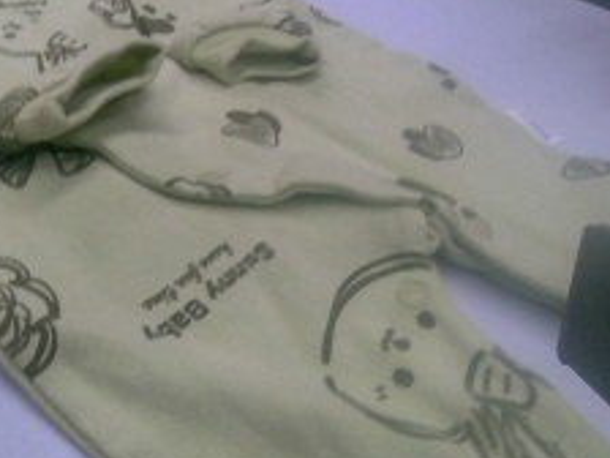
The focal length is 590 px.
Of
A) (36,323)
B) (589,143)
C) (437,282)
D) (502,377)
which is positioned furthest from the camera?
(589,143)

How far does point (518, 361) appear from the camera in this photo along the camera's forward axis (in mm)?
186

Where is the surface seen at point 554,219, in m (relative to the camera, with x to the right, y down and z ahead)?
(0.094, -0.004, 0.245)

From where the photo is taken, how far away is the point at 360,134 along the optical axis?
258mm

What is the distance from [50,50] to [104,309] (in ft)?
0.470

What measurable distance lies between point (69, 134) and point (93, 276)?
58 mm

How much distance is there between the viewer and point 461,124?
28.7 centimetres

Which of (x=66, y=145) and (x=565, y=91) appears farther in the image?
(x=565, y=91)

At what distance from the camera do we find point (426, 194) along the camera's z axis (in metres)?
0.208

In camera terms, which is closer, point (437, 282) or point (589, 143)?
point (437, 282)

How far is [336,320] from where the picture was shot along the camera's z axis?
0.573 feet

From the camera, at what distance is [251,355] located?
0.160 meters

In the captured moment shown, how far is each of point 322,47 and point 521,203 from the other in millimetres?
131

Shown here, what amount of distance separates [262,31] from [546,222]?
0.481 ft

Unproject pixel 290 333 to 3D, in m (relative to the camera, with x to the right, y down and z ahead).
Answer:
(-0.005, 0.030, 0.169)

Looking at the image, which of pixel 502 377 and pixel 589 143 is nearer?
pixel 502 377

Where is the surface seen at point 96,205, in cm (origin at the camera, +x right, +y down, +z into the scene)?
(-6.7, -0.7, 18.2)

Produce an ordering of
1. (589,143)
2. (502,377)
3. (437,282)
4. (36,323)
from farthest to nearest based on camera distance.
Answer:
(589,143), (437,282), (502,377), (36,323)

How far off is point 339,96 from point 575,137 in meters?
0.121

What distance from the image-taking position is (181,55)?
0.864 feet

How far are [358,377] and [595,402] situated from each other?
7.2 centimetres

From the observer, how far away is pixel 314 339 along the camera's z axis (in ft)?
0.555

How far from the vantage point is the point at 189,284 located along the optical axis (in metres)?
0.171
